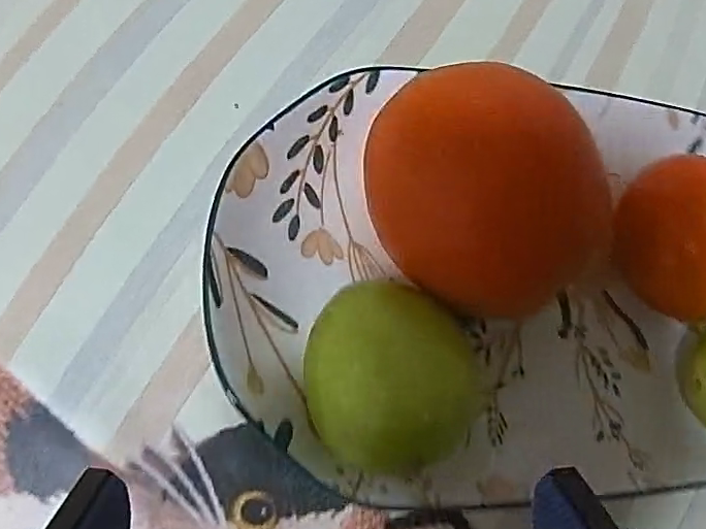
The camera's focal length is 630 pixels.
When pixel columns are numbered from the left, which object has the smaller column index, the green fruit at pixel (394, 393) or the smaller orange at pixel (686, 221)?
the green fruit
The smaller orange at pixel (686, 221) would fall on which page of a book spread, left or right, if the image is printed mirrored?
left
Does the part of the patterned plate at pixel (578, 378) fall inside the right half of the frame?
yes
